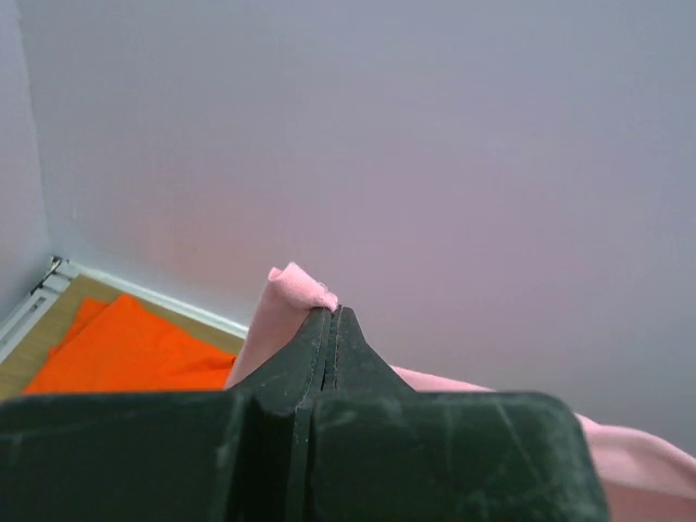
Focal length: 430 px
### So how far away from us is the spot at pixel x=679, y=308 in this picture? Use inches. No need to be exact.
~21 inches

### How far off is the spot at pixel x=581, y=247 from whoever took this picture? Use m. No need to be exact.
~0.49 metres

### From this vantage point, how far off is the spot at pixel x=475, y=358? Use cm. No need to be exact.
~68 centimetres

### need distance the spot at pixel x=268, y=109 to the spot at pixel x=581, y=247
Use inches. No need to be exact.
~15 inches

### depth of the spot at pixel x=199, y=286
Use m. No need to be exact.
~0.65 metres

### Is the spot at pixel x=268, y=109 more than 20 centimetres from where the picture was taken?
yes

